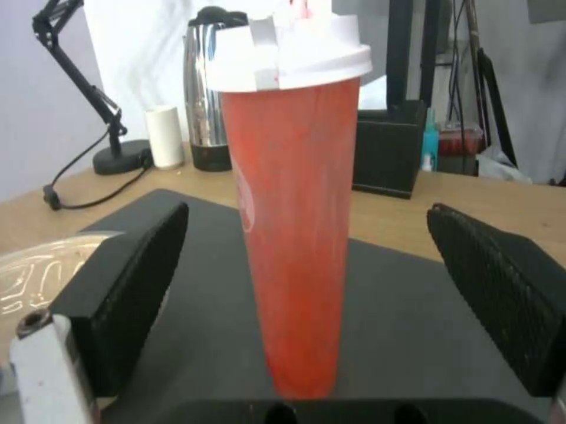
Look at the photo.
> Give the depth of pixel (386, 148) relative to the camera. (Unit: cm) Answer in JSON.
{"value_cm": 43.5}
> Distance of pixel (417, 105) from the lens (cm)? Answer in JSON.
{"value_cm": 47.1}
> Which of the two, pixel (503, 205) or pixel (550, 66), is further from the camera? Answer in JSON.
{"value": "pixel (550, 66)"}
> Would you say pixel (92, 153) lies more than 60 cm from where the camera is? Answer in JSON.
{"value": true}
